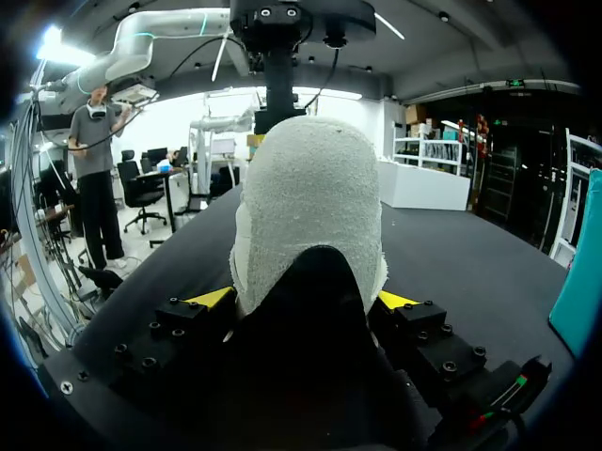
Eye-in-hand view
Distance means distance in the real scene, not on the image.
The Euclidean distance from the point at (228,123) to the point at (267,227) measures 1.88 metres.
The nearer to the camera, of the point at (296,215) and the point at (228,123), is the point at (296,215).
Measured from the camera, the closer of the point at (267,227) and the point at (403,260) is the point at (267,227).
The camera sees the point at (146,122) at a depth of 3.67 metres.
